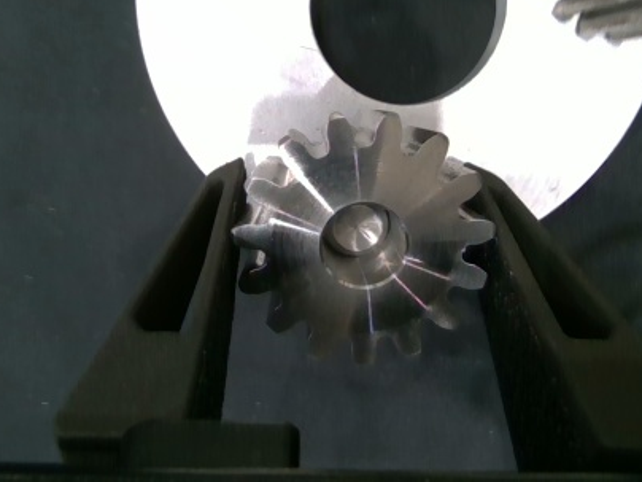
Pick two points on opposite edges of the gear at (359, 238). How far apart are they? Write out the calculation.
True size ≈ 4.8 cm
Edges: (237, 242), (493, 234)
Size in pixels = √((493 - 237)² + (242 - 234)²) = 256 px
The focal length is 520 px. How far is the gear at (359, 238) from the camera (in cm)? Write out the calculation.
Distance = focal length × true size / size in pixels = 520 × 4.8 / 256 = 9.8 cm
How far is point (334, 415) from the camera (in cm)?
16.4
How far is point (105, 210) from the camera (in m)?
0.147
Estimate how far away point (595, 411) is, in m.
0.067
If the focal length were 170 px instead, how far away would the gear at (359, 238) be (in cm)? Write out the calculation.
Distance = focal length × true size / size in pixels = 170 × 4.8 / 256 = 3.2 cm
